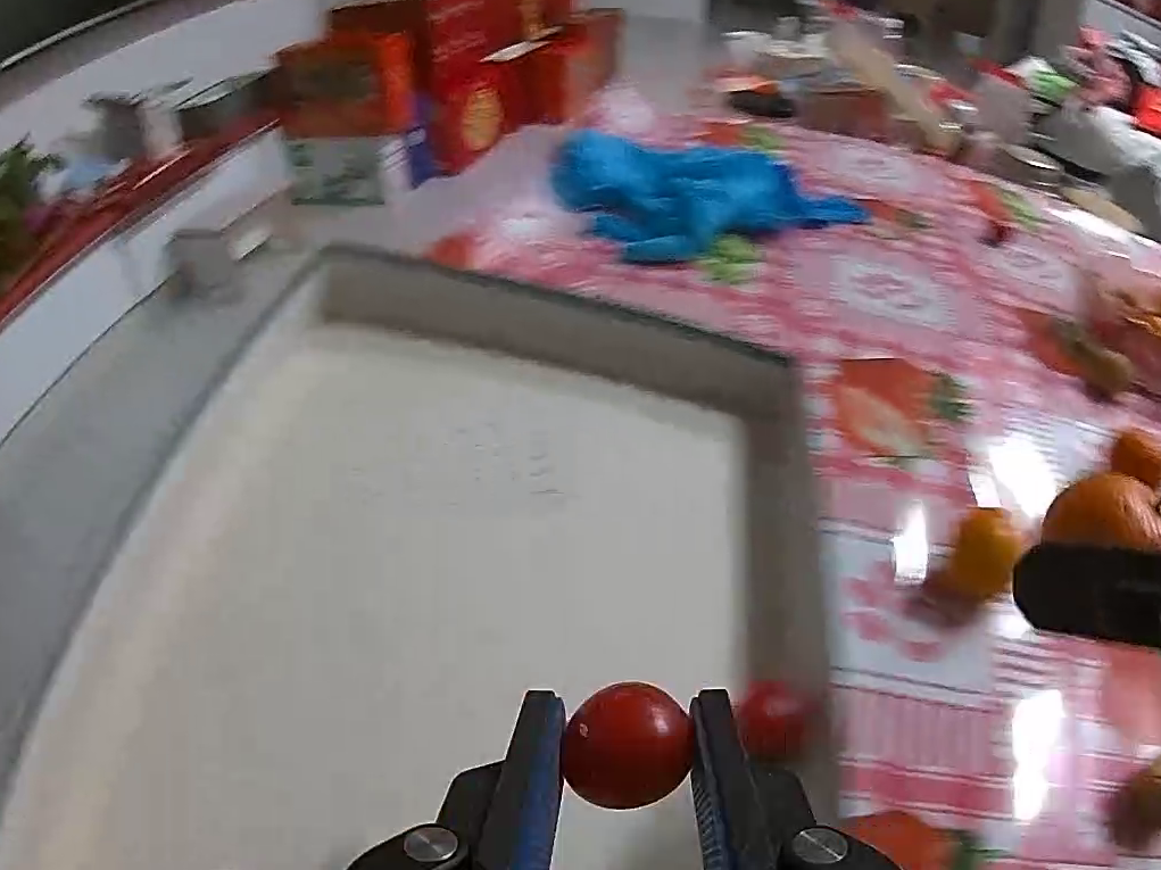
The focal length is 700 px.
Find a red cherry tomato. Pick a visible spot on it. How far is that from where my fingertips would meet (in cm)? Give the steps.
Where the fingertips would meet: at (626, 713), depth ≈ 13.1 cm
Red cherry tomato: at (630, 740), depth ≈ 11.2 cm
Ahead = object depth − fingertip depth = 11.2 − 13.1 = -1.9 cm
Right of the fingertips ≈ 0.1 cm
Down from the fingertips ≈ 0.0 cm
Total distance = √(ahead² + right² + down²) = √((-1.9)² + 0.1² + 0.0²) = 1.9 cm
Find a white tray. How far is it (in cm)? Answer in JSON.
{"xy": [447, 495], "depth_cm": 23.5}
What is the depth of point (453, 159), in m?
1.756
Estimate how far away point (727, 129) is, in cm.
58.3
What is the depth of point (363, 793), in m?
0.170
